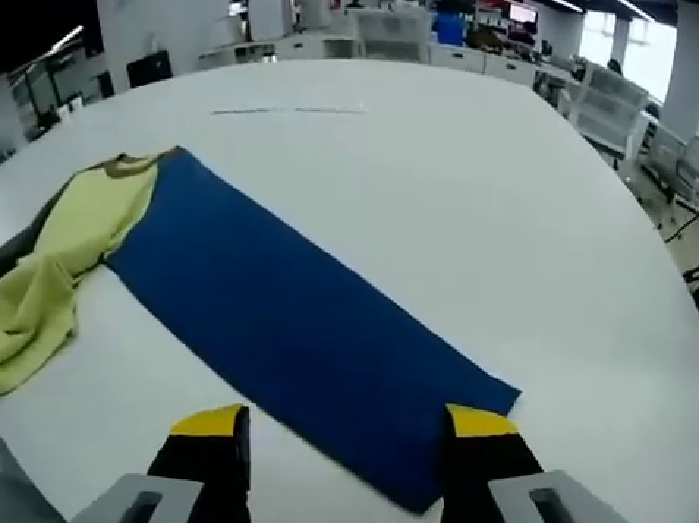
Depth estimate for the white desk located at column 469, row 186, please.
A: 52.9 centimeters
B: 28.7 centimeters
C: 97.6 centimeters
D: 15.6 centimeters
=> B
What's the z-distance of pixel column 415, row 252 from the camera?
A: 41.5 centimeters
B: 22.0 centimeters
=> B
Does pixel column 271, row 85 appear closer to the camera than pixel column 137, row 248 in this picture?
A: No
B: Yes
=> A
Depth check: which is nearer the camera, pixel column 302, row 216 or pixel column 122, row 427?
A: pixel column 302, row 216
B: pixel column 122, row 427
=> B
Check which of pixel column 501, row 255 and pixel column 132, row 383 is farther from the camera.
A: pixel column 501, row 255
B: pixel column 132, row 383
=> A
